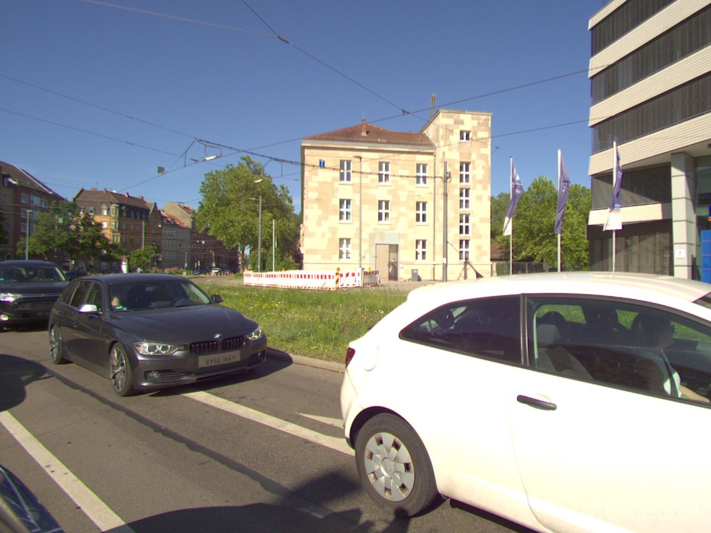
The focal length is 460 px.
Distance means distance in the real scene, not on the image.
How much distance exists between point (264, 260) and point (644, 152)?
37.1 meters

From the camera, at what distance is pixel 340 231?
42178 millimetres

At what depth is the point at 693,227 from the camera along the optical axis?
27948 mm

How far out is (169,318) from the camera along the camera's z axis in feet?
19.2

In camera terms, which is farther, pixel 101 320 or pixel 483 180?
pixel 483 180

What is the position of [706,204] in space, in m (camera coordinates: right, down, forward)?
(24.37, -4.22, 30.67)

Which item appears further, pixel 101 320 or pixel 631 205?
pixel 631 205

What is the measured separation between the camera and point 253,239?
6784 centimetres

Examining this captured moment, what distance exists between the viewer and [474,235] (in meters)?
42.2

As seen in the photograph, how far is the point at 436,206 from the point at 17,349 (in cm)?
3681

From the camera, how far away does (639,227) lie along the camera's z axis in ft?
107

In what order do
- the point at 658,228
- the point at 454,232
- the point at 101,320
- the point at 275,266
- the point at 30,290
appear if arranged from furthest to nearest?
the point at 275,266, the point at 454,232, the point at 658,228, the point at 30,290, the point at 101,320

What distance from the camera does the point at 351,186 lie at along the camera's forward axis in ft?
139

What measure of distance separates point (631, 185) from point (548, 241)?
109 ft

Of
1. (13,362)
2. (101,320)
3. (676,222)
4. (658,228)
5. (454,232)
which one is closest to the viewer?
(101,320)

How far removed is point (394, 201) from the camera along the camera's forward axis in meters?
42.8

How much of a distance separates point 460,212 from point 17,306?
36.1 m

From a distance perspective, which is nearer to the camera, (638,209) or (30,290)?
(30,290)

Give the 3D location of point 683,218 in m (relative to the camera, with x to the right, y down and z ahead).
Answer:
(20.08, -2.85, 27.11)

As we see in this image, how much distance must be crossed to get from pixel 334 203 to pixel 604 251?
76.4ft

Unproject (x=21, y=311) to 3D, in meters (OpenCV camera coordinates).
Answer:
(-7.57, 0.98, 10.94)

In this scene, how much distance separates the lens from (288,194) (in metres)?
70.5

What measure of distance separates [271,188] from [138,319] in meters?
65.0
